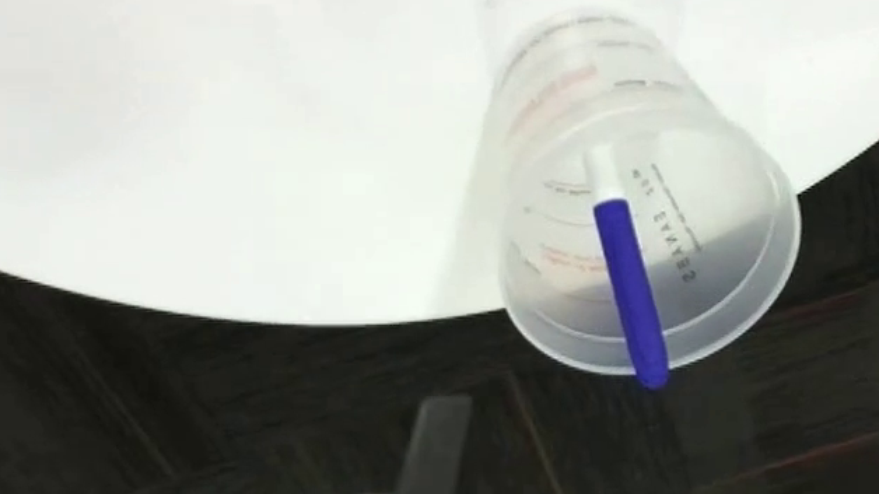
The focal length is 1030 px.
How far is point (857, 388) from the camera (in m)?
1.632
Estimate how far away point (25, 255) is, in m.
0.387
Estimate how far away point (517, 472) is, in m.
1.617
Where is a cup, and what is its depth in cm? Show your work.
Position in the image: (567, 220)
Edges: (496, 90), (736, 338)
Size in the image = √((736 − 496)² + (338 − 90)²) = 345 px
Physical size ≈ 11.8 cm
Depth = focal length × physical size ÷ size in the image = 1030 × 11.8 ÷ 345 = 35.2 cm
